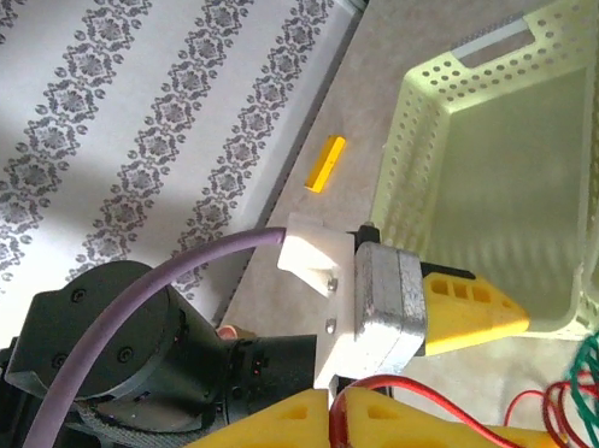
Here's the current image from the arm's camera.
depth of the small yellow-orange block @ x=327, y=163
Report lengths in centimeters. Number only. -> 72.0
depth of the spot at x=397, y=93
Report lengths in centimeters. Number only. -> 67.2
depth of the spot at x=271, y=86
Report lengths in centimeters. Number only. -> 85.7
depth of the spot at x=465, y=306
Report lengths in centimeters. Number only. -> 24.5
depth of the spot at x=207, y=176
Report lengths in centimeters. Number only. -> 82.5
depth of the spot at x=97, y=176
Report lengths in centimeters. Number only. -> 73.8
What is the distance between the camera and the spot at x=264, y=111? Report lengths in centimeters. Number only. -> 85.8
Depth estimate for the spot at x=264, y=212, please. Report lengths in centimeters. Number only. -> 88.5
